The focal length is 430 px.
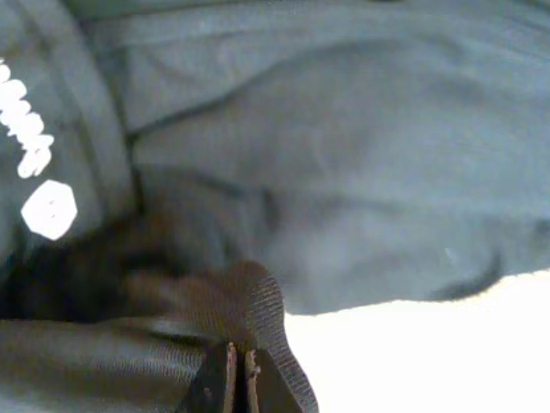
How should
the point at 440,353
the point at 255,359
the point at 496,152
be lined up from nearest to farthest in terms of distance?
1. the point at 255,359
2. the point at 496,152
3. the point at 440,353

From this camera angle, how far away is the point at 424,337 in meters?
0.244

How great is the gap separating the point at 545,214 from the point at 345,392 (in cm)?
14.0

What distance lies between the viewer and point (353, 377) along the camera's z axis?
24.3 centimetres

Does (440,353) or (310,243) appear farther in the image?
(440,353)

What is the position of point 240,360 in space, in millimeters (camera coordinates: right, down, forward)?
(-7, 32, 88)

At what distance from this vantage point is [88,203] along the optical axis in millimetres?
193

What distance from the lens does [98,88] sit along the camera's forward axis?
177 millimetres

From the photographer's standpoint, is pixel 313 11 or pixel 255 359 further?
pixel 313 11

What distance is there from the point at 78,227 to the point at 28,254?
2.7 centimetres

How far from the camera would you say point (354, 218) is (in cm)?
21.0

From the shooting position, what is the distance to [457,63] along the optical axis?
0.201 m

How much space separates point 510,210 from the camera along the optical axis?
0.708 ft

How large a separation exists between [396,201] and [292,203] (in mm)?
50

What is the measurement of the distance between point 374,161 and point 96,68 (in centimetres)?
12.9

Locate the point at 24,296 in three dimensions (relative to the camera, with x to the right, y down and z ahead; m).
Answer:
(-0.119, 0.043, 0.195)

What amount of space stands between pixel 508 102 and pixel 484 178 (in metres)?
0.036

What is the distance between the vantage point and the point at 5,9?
16.3cm

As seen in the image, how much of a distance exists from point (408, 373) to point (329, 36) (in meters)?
0.186

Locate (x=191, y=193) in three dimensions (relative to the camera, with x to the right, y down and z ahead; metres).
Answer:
(-0.040, -0.006, 0.201)

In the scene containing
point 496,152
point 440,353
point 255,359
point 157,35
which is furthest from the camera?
point 440,353

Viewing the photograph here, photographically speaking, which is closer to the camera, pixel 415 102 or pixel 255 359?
pixel 255 359

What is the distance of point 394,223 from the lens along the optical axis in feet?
0.695
